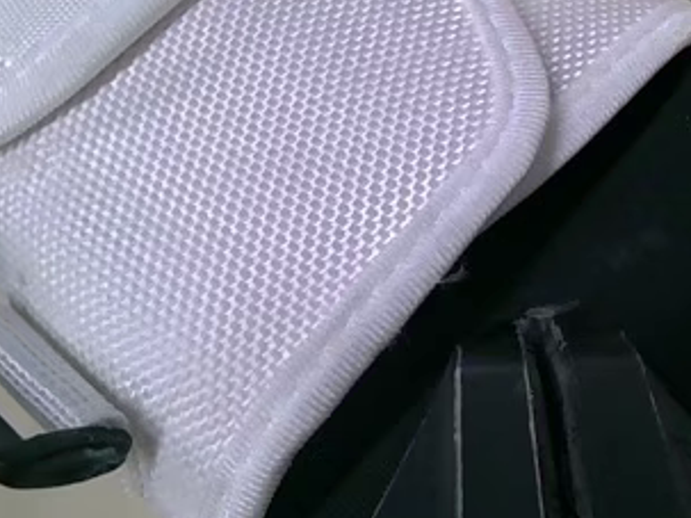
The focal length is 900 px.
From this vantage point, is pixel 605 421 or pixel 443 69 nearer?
pixel 605 421

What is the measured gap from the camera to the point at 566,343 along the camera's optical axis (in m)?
0.09

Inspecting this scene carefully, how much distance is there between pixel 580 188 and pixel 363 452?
42 millimetres

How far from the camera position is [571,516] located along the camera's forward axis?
64 mm

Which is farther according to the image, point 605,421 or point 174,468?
point 174,468

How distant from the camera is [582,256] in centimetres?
10.7

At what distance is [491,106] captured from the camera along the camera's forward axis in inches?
4.18

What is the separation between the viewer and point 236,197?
11.3cm

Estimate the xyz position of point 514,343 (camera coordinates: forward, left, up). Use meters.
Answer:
(0.092, -0.018, -0.009)

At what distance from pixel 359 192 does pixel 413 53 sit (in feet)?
0.07

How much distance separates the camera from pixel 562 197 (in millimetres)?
111

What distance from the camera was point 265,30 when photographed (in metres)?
0.12

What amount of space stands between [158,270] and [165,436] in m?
0.02

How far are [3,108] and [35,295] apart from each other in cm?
2.6

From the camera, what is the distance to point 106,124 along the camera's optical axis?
0.407ft

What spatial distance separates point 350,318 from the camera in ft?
0.33

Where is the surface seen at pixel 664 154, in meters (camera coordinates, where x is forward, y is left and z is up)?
(0.110, -0.041, 0.013)

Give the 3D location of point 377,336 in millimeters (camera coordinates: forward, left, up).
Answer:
(100, -4, -9)

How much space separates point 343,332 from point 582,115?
4.0cm

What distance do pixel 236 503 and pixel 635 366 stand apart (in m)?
0.05

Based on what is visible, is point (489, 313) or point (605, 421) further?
point (489, 313)
